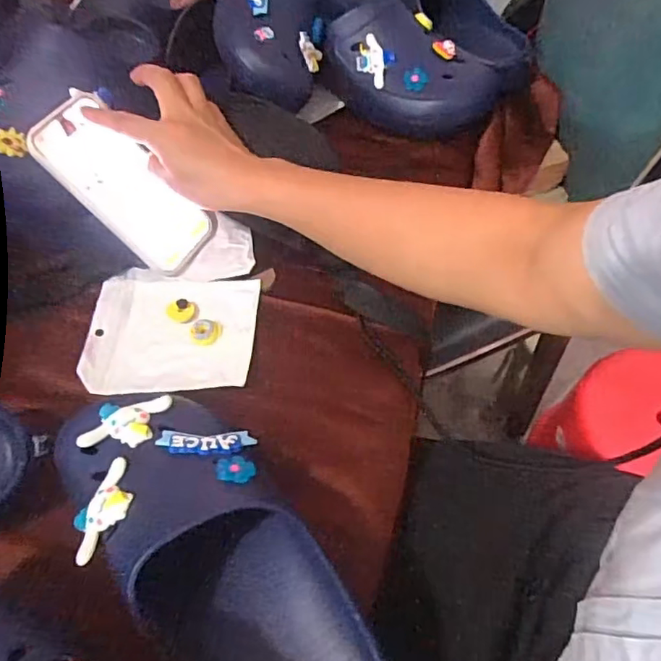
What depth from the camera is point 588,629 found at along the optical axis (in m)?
0.249

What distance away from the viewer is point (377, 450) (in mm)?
428

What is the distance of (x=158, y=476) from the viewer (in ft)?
1.192

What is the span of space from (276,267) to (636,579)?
0.389 meters

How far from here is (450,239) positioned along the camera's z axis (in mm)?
417

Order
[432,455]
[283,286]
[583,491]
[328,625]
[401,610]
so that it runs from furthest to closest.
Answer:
[283,286], [432,455], [583,491], [401,610], [328,625]

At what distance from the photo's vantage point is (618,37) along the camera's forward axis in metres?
0.554

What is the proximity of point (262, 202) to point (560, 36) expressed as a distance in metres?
0.440

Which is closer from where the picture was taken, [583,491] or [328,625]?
[328,625]

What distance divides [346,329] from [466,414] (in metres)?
0.723

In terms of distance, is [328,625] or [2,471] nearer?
[328,625]

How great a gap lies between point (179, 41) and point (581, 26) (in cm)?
45.2

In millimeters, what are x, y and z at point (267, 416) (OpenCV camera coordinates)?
(-50, 69, 443)

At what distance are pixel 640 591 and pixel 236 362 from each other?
0.328m

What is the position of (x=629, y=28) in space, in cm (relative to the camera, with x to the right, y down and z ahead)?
(28.8, -29.1, 53.6)

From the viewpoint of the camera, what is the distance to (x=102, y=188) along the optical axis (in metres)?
0.498

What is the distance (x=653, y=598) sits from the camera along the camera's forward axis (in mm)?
227

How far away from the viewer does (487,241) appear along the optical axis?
1.334 feet

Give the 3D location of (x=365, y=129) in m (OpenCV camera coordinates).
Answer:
(0.040, -0.232, 0.641)

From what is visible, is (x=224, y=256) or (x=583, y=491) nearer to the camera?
(x=583, y=491)

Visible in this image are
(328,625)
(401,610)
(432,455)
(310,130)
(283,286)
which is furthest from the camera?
(310,130)

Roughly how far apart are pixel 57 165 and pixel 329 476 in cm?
34.8

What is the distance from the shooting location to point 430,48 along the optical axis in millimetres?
617
